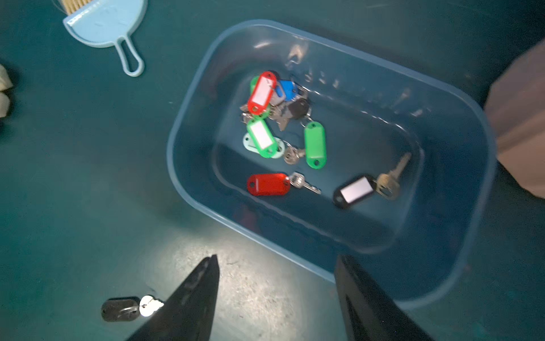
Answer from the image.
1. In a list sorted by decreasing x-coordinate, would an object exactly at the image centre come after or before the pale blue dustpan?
before
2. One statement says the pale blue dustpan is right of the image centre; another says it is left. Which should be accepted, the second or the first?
the second
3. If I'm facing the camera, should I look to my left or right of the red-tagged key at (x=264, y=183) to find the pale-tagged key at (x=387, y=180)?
left
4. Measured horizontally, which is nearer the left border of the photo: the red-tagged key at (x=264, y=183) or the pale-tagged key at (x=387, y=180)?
the red-tagged key
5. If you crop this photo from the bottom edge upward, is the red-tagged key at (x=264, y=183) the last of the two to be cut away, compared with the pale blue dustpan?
no
